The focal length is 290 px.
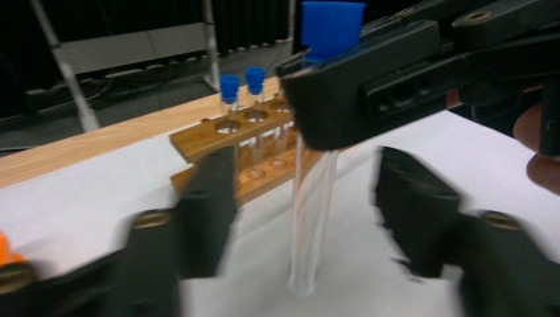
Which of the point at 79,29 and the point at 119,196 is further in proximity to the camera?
the point at 79,29

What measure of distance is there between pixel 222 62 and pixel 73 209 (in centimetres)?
208.7

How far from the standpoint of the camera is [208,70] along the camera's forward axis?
2073 millimetres

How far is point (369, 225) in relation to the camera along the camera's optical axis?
0.907 feet

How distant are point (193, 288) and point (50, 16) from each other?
6.080 feet

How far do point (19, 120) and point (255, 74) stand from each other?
6.120ft

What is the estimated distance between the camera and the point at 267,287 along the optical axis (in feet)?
0.742

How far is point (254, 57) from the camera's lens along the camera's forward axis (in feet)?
7.561

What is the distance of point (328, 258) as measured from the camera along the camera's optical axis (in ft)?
0.812

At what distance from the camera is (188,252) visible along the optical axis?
0.093 metres

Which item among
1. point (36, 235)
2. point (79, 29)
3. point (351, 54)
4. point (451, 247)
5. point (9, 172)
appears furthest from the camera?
point (79, 29)

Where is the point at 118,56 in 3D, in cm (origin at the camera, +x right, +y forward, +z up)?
(-84.1, 148.0, 53.6)

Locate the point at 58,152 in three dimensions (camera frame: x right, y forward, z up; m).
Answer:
(-0.292, 0.376, 0.009)

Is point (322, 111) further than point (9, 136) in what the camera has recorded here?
No

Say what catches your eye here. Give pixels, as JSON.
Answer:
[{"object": "clear test tube", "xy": [315, 204]}]

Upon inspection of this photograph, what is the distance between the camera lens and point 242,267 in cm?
23.9

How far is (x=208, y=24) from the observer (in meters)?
1.614

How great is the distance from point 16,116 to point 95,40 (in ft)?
2.124
